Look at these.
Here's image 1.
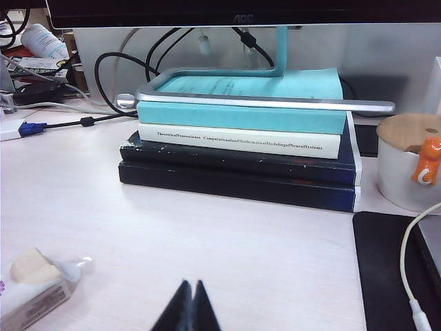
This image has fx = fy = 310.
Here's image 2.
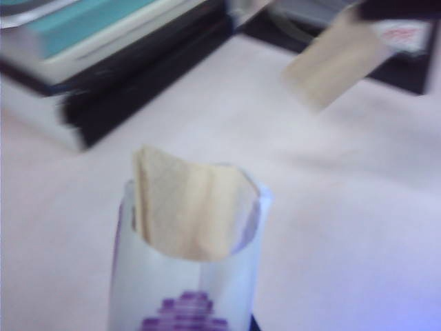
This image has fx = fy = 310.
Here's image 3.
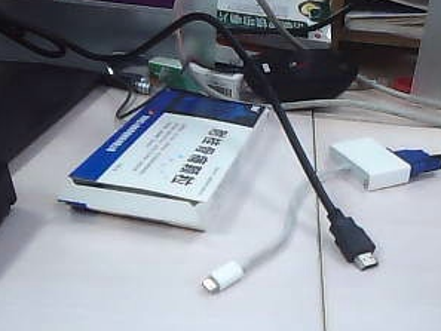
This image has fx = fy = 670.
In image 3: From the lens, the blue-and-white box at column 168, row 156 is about 480 mm away.
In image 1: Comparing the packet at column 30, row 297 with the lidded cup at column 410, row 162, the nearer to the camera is the packet.
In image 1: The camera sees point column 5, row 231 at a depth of 340 mm.
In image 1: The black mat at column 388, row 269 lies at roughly 271 mm from the camera.
